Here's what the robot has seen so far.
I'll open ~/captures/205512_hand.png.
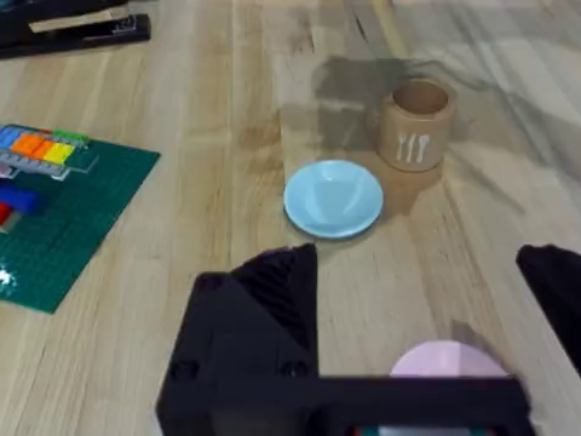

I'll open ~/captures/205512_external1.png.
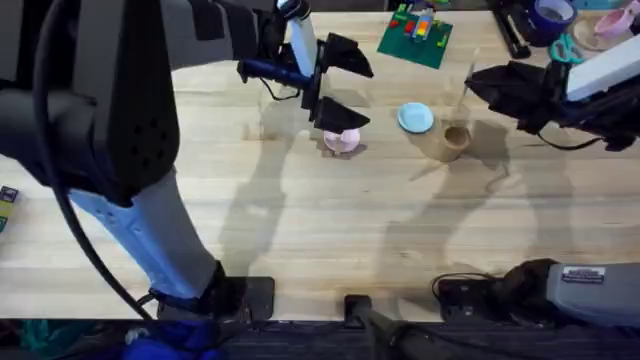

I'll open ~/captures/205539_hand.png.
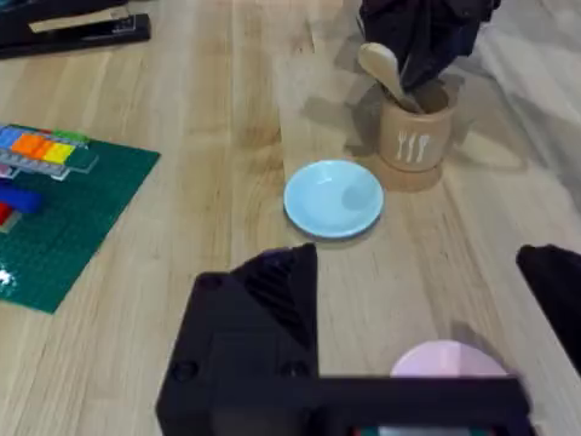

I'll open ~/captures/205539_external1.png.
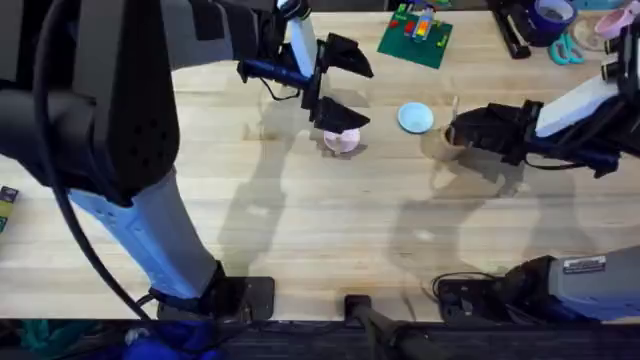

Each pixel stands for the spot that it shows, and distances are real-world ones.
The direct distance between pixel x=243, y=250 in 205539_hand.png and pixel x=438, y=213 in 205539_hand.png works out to 0.157 metres.
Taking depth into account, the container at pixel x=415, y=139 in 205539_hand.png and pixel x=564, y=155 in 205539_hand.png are 0.144 metres apart.
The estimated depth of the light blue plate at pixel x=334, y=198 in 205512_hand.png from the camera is 0.359 metres.
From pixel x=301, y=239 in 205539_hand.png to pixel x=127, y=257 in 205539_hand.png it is 0.133 metres.
